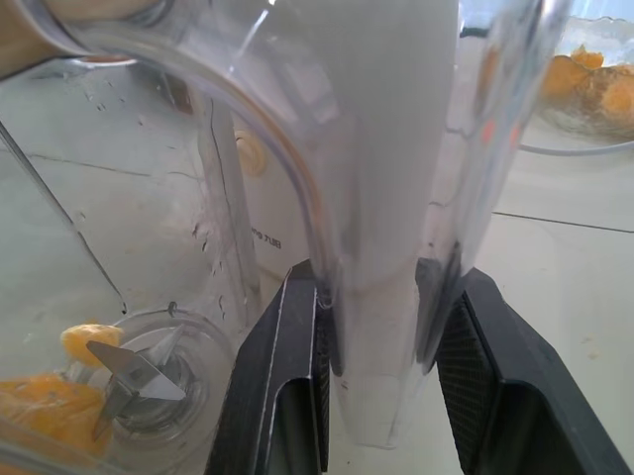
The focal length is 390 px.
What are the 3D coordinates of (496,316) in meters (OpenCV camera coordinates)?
(0.032, 0.014, 0.067)

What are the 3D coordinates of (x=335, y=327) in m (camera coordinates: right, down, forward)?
(0.004, 0.017, 0.074)

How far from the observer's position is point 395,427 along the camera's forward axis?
102 millimetres

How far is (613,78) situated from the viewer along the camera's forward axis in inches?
12.85

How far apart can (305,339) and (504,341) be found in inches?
1.27

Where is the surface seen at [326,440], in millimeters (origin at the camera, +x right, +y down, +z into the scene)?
(3, 37, 71)

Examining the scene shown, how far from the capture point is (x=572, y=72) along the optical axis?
0.341m

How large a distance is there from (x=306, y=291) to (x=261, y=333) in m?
0.012

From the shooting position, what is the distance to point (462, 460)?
7.3cm

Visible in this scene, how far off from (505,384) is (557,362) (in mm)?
11

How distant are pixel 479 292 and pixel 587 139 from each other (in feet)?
1.110

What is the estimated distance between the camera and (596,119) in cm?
32.4

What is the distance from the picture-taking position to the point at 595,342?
19.3 centimetres

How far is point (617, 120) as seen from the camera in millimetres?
326

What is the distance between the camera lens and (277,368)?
0.060 metres

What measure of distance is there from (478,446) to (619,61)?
41.6 centimetres

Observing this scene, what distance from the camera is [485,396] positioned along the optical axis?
0.198 ft

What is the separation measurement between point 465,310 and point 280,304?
3.3 centimetres
